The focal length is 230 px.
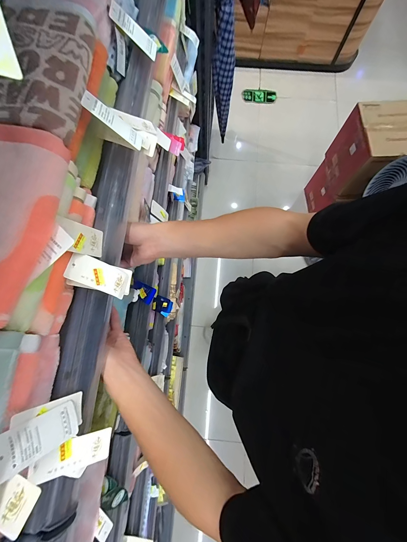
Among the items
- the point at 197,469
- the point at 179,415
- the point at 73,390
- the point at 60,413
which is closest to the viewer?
the point at 60,413

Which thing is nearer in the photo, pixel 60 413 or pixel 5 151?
pixel 5 151

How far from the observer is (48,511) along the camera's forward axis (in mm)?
253

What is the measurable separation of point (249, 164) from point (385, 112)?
2.739 feet

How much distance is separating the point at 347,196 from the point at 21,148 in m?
1.395

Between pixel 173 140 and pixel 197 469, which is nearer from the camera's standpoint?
pixel 197 469

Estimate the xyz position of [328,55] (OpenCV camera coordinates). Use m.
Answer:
(0.900, -1.546, 1.684)

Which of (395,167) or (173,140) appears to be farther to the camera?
(395,167)

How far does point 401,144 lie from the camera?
980 millimetres

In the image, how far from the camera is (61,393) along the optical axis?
0.269 m

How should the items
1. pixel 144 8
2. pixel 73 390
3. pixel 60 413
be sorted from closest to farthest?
pixel 60 413 < pixel 73 390 < pixel 144 8

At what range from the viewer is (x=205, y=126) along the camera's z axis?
47.09 inches

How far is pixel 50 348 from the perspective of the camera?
270 mm

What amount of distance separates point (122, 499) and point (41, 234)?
519mm

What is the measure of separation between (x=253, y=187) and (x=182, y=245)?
1622 mm

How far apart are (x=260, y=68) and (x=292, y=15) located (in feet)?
1.125

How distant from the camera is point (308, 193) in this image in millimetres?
1542

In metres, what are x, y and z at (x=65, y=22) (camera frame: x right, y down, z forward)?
(-0.158, -0.285, 0.269)

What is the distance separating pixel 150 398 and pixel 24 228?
0.873ft

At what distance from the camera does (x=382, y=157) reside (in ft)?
3.172

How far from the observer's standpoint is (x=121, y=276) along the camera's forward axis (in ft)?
1.037

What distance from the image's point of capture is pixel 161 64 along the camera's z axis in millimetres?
551

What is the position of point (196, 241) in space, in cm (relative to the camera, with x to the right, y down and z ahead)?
(-1.1, -4.9, 39.2)
